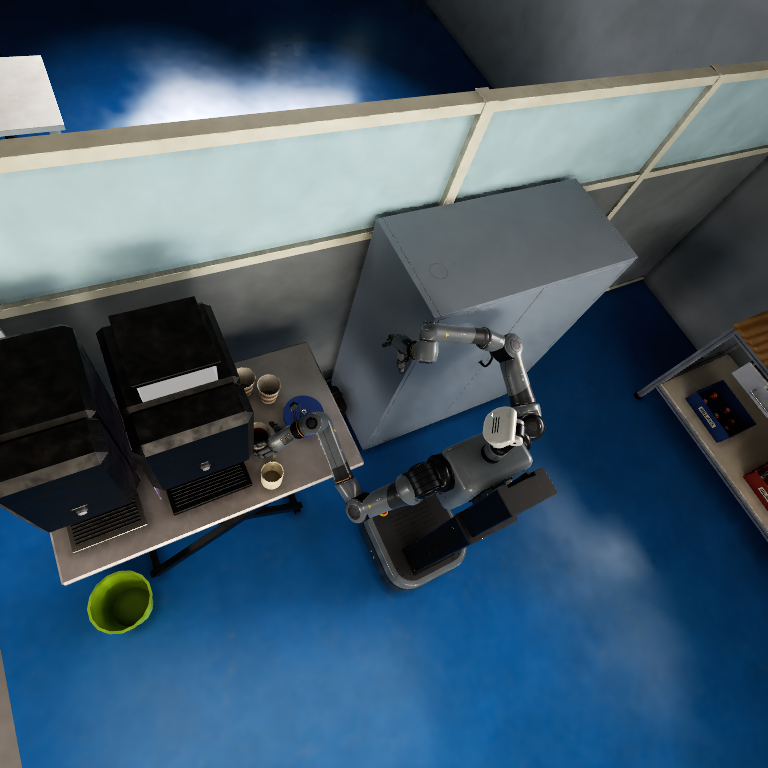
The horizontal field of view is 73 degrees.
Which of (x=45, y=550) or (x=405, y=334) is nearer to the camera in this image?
(x=405, y=334)

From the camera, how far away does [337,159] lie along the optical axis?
5.220 ft

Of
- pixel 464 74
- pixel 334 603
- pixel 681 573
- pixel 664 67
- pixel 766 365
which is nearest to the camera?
pixel 334 603

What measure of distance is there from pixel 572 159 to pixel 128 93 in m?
3.305

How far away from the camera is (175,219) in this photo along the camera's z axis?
1.512 m

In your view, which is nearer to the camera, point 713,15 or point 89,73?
point 713,15

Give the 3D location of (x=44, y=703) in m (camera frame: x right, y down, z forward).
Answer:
(-1.368, 1.288, 2.067)

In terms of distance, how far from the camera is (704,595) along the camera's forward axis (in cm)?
292.2

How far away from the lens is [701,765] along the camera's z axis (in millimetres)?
2504

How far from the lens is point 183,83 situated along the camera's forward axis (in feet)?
12.867

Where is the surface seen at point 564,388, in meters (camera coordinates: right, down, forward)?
(1.190, 0.030, 3.383)

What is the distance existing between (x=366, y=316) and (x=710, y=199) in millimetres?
2530

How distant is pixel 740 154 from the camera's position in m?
2.842

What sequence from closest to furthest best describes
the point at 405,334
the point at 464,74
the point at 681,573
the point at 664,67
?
1. the point at 405,334
2. the point at 681,573
3. the point at 664,67
4. the point at 464,74

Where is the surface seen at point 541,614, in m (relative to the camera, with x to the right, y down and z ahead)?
(0.820, 1.200, 2.670)

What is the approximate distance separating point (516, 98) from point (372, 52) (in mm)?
3671

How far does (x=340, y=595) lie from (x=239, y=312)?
4.718 ft

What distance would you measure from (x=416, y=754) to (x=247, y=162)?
2.464 metres

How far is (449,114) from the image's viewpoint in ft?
5.283

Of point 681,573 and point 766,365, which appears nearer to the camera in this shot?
point 766,365

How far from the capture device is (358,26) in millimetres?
4808

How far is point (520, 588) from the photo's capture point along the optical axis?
2.708 metres

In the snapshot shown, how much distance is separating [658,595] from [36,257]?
3259mm
